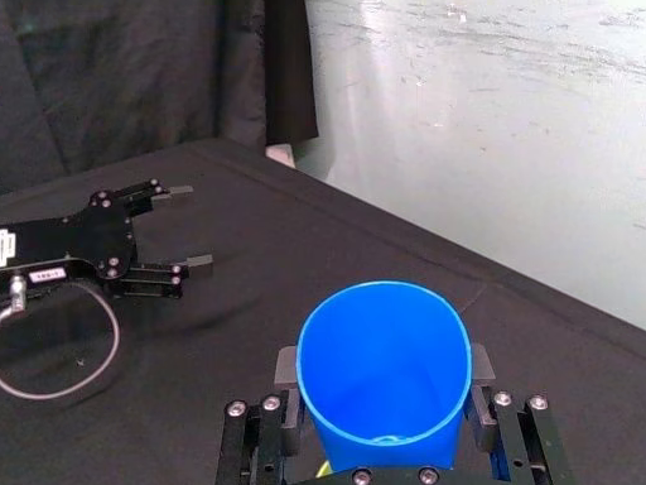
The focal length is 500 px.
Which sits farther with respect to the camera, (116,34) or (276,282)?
(116,34)

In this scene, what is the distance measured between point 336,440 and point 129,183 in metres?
0.644

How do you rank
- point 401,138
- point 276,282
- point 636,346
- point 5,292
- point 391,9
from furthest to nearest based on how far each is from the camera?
1. point 401,138
2. point 391,9
3. point 276,282
4. point 636,346
5. point 5,292

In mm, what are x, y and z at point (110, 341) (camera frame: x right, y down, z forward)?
(-181, 85, 435)

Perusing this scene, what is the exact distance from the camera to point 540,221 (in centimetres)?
74.3

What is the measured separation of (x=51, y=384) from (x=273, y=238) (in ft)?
0.844

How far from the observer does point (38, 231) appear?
0.361m

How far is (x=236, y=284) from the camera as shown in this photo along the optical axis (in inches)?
19.50

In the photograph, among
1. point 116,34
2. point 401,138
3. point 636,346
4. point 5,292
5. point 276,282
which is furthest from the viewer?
point 401,138

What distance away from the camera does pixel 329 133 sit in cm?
108.9

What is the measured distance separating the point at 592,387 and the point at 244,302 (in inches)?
11.81

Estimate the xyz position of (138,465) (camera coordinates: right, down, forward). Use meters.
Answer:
(-0.121, 0.146, 0.332)

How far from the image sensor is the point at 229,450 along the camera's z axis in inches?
5.83

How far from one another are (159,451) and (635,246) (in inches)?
24.44

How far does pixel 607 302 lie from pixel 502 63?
14.95 inches

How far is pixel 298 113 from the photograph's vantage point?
977 mm

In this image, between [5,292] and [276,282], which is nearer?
[5,292]

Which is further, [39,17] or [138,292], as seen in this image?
[39,17]

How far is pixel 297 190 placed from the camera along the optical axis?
666 mm

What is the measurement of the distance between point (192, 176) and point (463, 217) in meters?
0.463

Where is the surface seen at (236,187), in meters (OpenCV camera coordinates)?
(-0.117, -0.075, 0.684)

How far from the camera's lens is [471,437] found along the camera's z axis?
0.329 meters

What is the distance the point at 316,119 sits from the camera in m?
1.044
